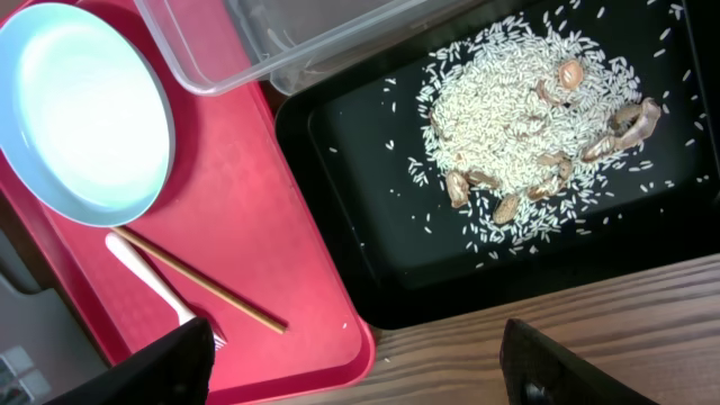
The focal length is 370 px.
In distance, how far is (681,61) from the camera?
219 mm

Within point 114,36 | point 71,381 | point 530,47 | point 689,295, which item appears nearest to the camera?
point 530,47

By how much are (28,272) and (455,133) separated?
1.555 ft

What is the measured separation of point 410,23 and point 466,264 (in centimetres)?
18.1

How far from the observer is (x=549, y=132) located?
244 mm

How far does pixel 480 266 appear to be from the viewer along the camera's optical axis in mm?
285

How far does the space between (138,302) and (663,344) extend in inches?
18.52

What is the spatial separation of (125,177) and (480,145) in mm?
307

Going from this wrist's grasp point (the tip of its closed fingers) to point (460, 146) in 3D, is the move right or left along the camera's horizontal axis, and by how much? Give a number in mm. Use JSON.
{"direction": "right", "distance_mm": 74}

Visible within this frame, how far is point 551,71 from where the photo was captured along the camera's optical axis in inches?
9.21

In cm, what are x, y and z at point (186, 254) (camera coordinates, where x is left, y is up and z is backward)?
(16.2, -5.0, -34.6)

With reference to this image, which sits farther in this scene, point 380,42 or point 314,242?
point 314,242

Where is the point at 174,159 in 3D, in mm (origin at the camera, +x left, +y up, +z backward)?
(159, 37, -317)

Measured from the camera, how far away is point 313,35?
0.860 feet

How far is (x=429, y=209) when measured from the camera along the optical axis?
281mm

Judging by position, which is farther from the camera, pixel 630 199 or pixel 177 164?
pixel 177 164

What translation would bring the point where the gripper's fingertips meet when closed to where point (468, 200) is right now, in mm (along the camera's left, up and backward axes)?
(-83, 36, -175)

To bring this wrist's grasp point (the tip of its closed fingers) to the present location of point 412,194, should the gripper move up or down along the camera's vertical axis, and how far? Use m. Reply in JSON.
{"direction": "up", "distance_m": 0.041}

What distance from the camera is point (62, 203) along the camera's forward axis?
13.44 inches

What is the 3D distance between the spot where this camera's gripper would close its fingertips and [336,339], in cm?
25.9

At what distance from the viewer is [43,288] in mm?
404

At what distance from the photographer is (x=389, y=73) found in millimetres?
258

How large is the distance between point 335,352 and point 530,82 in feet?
0.906

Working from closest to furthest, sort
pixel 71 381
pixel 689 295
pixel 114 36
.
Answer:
pixel 689 295 → pixel 114 36 → pixel 71 381

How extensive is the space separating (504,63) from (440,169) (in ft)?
0.268

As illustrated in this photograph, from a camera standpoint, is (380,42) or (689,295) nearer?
(380,42)

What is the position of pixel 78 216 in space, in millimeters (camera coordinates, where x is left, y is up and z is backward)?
(261, -14, -338)
